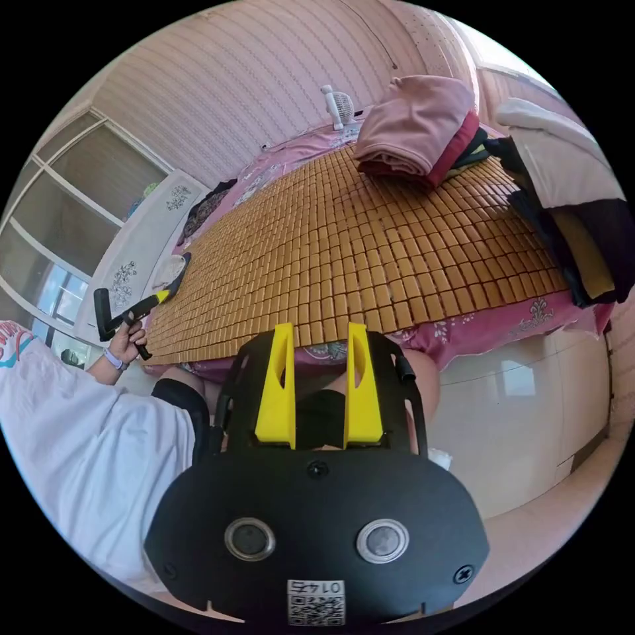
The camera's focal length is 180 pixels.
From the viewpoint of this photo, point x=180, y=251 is 106.7cm away.
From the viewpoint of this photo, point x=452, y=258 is 22.0cm away.
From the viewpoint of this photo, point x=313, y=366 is 31.9cm away.
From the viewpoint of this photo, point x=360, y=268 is 29.4cm away.
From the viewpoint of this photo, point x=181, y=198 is 120.1cm away.
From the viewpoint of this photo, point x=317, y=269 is 34.1cm away.
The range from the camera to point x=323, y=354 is 29.5cm.
